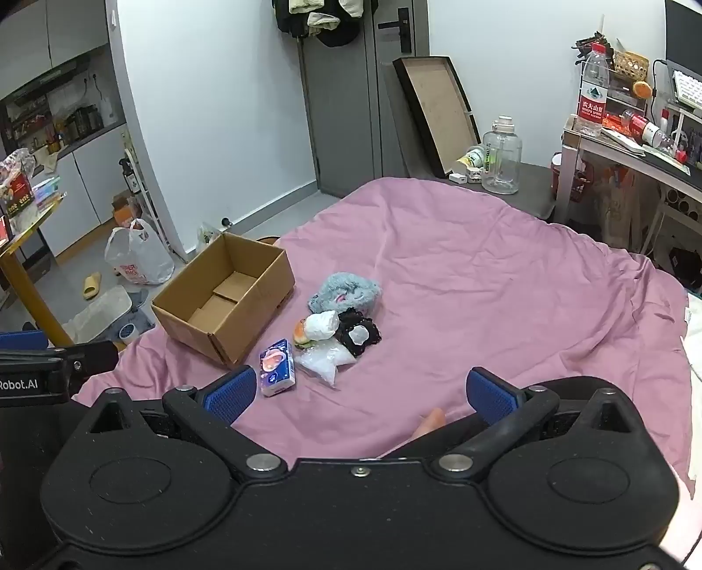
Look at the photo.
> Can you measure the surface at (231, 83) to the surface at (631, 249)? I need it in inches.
Approximately 68.6 inches.
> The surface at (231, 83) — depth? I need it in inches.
I'd estimate 47.8 inches.
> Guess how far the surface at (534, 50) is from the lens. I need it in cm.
Roughly 76.9 centimetres from the viewpoint.
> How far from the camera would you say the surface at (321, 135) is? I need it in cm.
Somewhere near 168.0 centimetres.
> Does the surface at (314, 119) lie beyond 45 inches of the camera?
Yep.
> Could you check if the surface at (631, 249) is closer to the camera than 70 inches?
Yep.
